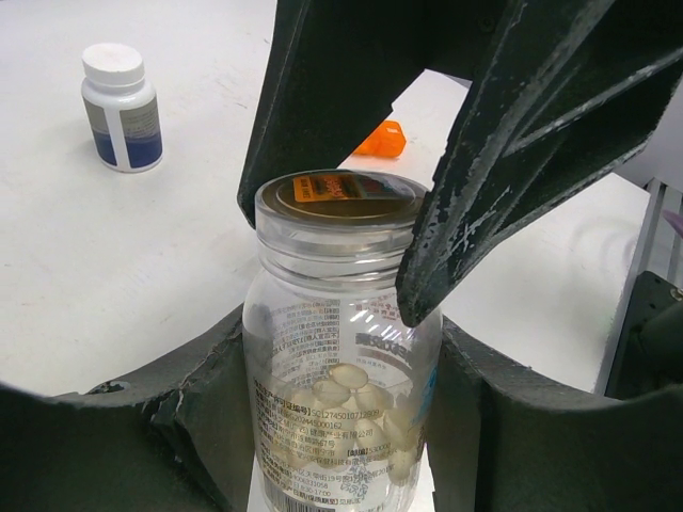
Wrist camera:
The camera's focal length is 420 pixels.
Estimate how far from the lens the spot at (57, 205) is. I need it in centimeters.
approx. 31.1 cm

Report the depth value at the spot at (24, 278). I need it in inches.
approx. 10.7 in

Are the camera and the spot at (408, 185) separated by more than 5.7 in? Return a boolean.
false

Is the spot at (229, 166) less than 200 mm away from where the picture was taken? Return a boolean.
false

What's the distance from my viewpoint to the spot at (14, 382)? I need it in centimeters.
approx. 23.3 cm

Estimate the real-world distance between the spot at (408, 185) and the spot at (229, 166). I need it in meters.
approx. 0.314 m

